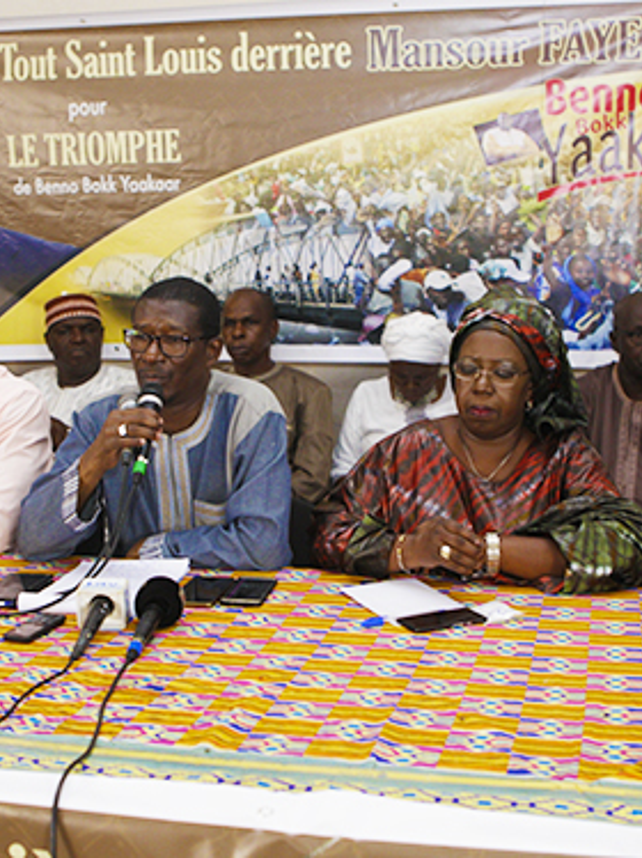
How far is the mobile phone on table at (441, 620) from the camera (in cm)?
199.6
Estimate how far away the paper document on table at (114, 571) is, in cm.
226.8
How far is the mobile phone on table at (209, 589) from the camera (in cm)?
218.3
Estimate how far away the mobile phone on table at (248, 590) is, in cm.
219.3
